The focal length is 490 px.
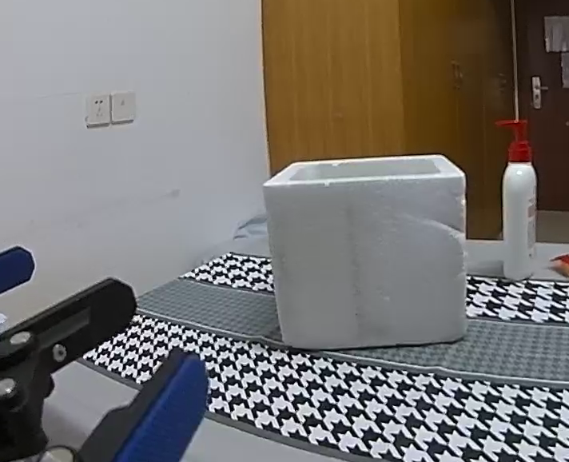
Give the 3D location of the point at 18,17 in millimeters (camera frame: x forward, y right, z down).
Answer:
(1049, -725, -518)

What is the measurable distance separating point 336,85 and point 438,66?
50.1cm

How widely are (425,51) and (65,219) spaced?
4.661ft

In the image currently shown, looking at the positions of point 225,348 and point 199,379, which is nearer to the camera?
point 199,379

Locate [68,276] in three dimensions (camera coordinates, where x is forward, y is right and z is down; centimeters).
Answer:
(126.7, -60.9, 12.7)

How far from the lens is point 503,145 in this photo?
3.196m

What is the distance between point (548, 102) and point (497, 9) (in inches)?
38.51

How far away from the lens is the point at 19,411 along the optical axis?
0.102m

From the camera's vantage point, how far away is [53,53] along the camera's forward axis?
115.9 centimetres

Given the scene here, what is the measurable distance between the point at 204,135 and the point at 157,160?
9.04 inches

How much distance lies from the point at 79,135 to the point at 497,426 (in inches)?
50.07

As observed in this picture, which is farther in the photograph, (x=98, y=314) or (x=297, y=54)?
(x=297, y=54)

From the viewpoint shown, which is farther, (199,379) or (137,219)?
(137,219)

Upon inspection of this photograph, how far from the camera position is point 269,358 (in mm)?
460

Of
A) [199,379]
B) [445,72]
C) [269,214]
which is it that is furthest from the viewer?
[445,72]

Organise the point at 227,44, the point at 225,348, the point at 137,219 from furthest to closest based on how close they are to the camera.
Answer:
the point at 227,44, the point at 137,219, the point at 225,348

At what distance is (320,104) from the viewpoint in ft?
5.888

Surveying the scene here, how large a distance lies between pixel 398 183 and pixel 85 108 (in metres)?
1.130

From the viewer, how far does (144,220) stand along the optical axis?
1.484 metres

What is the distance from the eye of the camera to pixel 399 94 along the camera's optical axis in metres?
1.607

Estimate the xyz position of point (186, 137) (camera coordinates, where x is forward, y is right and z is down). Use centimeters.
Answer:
(160.4, -33.6, -30.6)

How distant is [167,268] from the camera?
1.577 meters

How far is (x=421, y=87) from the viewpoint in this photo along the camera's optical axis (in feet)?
5.756
